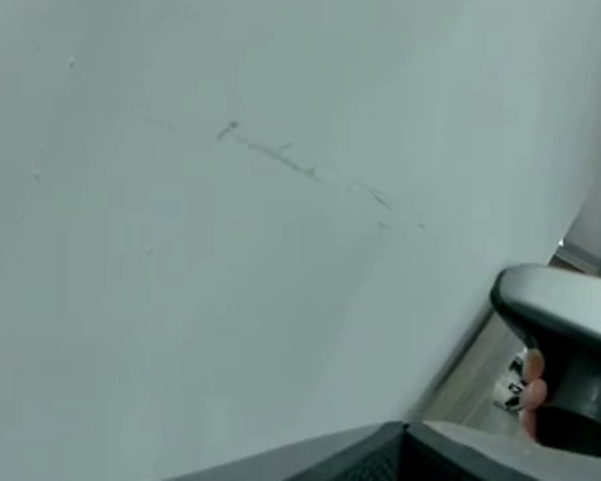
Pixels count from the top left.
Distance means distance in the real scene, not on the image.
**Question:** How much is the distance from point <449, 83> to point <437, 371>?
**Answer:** 0.864 m.

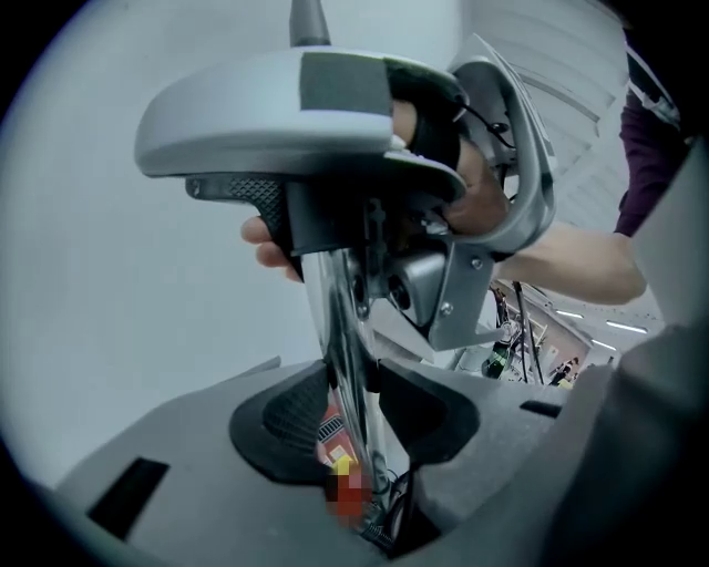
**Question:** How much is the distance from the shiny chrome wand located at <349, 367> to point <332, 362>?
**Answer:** 0.008 m.

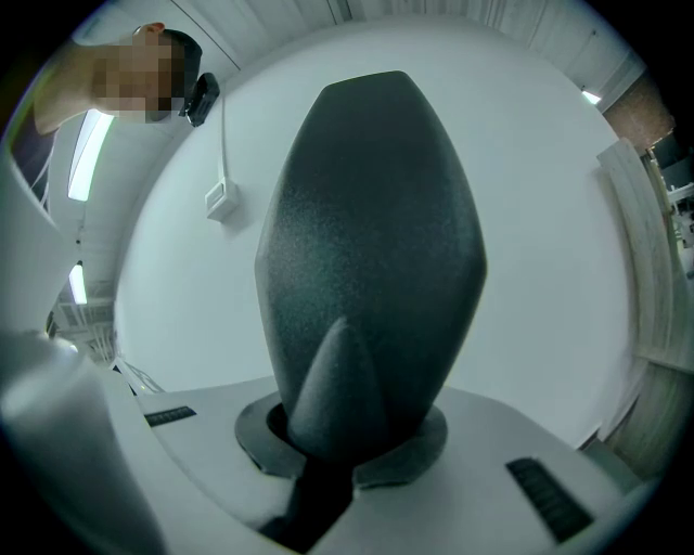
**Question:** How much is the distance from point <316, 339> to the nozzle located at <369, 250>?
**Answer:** 0.041 m.

